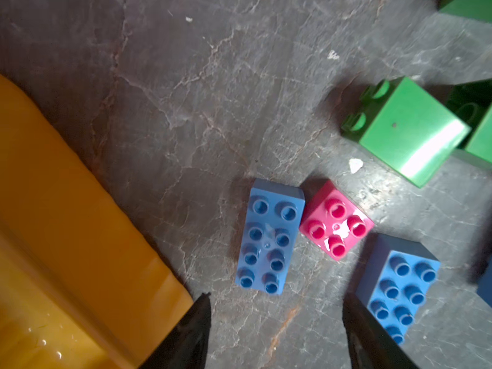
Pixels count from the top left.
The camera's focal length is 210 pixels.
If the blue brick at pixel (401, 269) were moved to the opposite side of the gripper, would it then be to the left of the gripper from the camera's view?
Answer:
Yes
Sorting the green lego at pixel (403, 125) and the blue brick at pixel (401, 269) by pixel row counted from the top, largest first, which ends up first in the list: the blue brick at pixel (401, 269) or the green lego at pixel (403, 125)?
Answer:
The blue brick
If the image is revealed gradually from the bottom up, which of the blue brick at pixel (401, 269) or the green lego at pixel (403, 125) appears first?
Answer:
The blue brick
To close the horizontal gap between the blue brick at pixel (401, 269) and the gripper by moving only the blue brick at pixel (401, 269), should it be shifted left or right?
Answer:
Left
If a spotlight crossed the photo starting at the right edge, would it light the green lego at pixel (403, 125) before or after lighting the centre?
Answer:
Before
